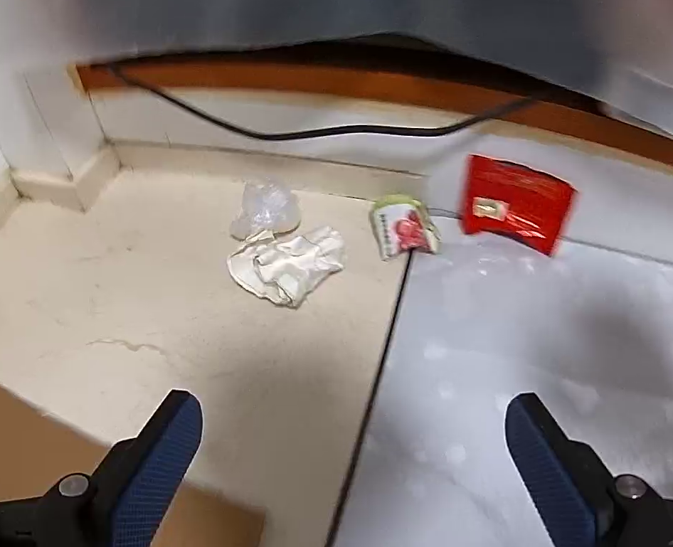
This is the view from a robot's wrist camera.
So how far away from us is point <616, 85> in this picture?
26.3 cm
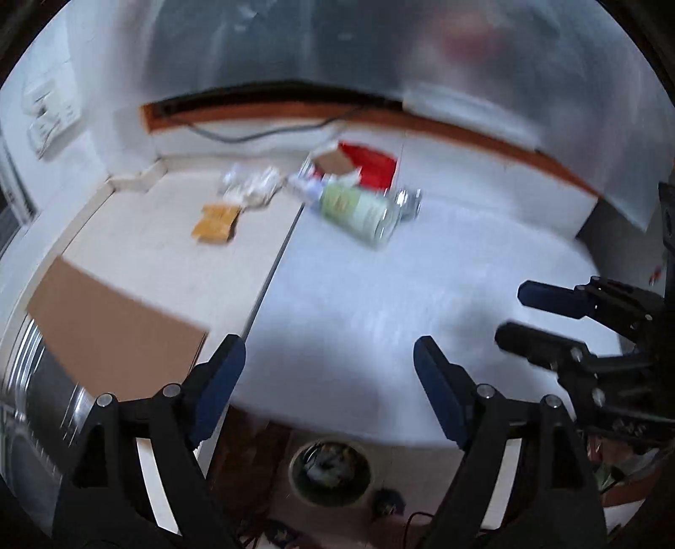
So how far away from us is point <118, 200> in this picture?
53.3 cm
